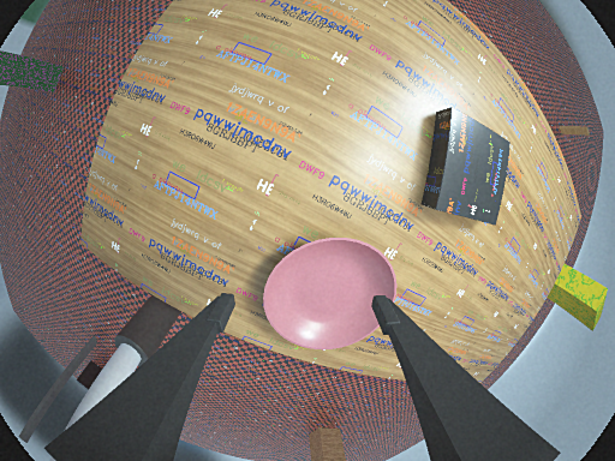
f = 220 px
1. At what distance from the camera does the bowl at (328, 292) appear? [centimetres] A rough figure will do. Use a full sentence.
Seen from the camera, the bowl at (328, 292) lies at a depth of 30 centimetres.
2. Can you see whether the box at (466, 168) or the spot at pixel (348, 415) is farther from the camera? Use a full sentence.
Comparing the box at (466, 168) with the spot at pixel (348, 415), the object at greater depth is the spot at pixel (348, 415).
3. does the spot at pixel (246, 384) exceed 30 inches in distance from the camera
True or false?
true
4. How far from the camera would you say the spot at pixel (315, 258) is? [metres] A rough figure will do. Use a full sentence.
Looking through the camera, the spot at pixel (315, 258) is about 0.28 metres away.
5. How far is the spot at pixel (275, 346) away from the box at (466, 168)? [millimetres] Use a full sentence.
The distance separating the spot at pixel (275, 346) and the box at (466, 168) is roughly 383 millimetres.
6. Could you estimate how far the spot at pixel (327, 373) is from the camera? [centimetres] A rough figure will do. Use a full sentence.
The range from the camera to the spot at pixel (327, 373) is 161 centimetres.
